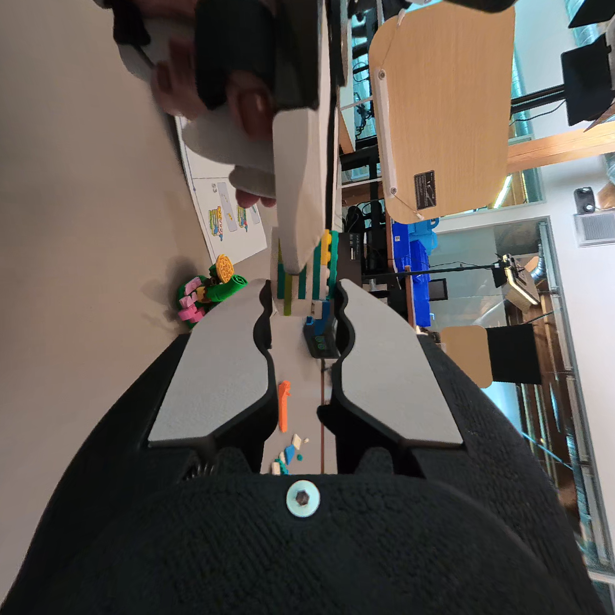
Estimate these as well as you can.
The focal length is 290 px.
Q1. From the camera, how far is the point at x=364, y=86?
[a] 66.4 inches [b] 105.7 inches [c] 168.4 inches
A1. [b]

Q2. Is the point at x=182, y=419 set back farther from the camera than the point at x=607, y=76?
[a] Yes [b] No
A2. [b]

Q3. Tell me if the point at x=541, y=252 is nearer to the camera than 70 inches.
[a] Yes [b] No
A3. [b]

